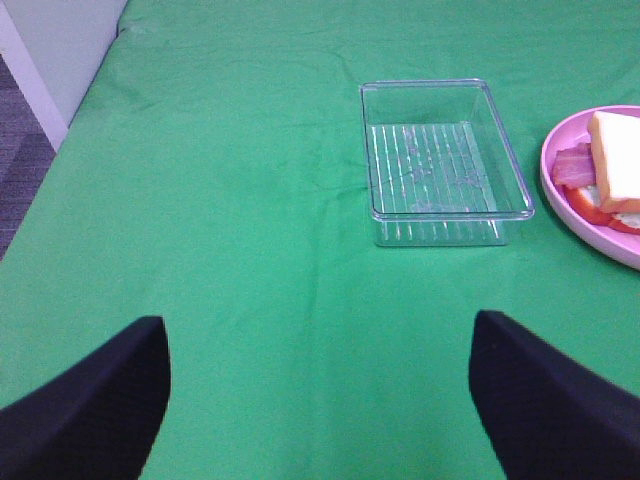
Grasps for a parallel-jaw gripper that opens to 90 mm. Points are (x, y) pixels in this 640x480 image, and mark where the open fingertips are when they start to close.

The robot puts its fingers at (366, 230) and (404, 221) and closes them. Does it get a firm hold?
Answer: No

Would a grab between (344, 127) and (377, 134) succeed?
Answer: Yes

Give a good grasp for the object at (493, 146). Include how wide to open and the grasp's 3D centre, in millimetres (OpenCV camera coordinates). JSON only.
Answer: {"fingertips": [[466, 147], [516, 142]], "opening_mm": 52, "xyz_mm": [175, -74, 502]}

